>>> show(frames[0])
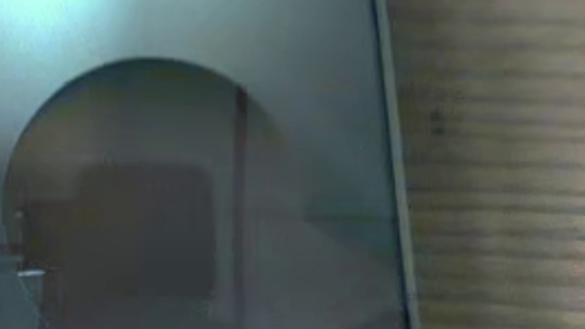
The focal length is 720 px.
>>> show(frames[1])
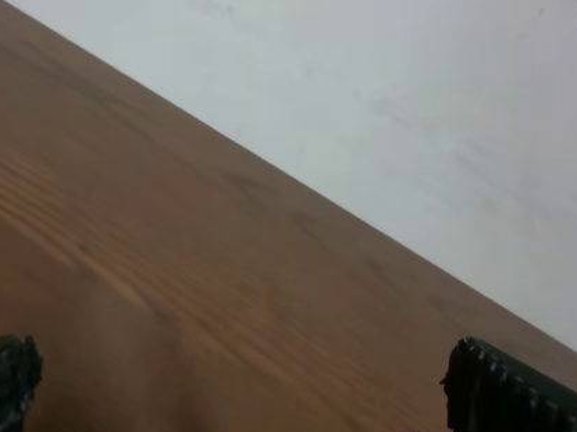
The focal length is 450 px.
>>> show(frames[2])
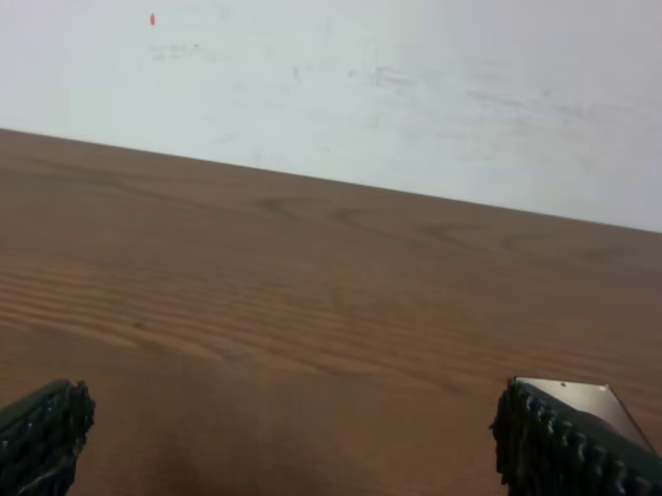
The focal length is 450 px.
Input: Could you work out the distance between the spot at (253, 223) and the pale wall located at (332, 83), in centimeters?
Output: 20.8 centimeters
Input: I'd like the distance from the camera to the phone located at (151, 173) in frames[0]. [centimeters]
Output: 10.7 centimeters
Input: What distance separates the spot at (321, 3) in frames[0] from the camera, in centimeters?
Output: 11.7 centimeters
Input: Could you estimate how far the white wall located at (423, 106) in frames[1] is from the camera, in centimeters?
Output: 56.4 centimeters
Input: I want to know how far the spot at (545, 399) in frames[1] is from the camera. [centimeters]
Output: 7.6 centimeters
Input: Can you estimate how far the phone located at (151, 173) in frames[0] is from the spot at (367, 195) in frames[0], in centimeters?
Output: 3.4 centimeters
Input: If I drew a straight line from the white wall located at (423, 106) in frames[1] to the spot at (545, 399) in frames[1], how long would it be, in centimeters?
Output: 52.9 centimeters
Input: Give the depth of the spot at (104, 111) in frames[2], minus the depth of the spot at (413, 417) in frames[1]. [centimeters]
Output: 16.9 centimeters
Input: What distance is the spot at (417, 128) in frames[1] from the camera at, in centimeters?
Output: 57.7 centimeters
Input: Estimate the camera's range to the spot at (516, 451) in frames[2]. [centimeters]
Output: 9.8 centimeters
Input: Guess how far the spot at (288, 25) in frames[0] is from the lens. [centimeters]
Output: 11.5 centimeters
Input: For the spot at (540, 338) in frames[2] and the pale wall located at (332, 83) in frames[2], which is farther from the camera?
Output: the pale wall located at (332, 83) in frames[2]
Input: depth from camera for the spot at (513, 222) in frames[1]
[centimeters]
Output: 62.5 centimeters
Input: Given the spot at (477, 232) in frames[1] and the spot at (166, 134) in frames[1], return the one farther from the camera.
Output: the spot at (477, 232) in frames[1]
